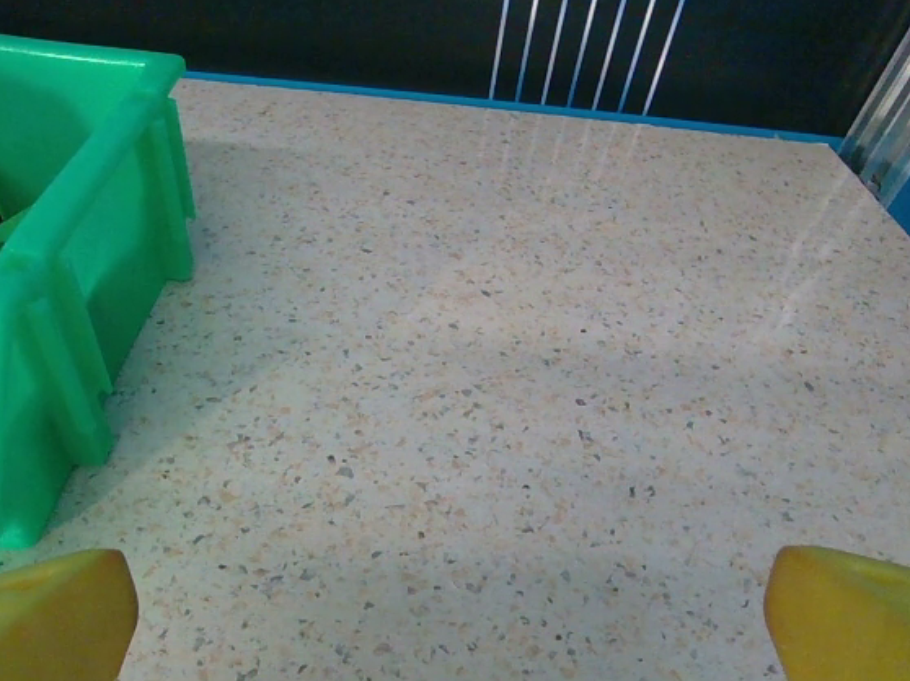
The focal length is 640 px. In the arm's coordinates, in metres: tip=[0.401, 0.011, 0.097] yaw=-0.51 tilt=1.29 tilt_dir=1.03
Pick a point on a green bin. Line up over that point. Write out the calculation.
Green bin: at (72, 126)
Going straight down, the gripper lands: below the picture
Error right in the picture ≈ -0.138 m
Error up in the picture ≈ 0.185 m
Picture right, in the arm's axes = (cos(yaw), sin(yaw)) = (cos(-0.51), sin(-0.51)) = (0.873, -0.488)
Picture up, in the arm's axes = (-sin(yaw), cos(yaw)) = (0.488, 0.873)
Move = error right × picture right + error up × picture up = -0.138 × (0.873, -0.488) + 0.185 × (0.488, 0.873) = (-0.030, 0.229) m
Goal = tip + move = (0.401, 0.011) + (-0.030, 0.229) = (0.371, 0.240) m
Distance to move = √((-0.030)² + 0.229²) = 0.231 m
Lined up before the move (within 0.02 m)? 0.231 ≥ 0.02, so no
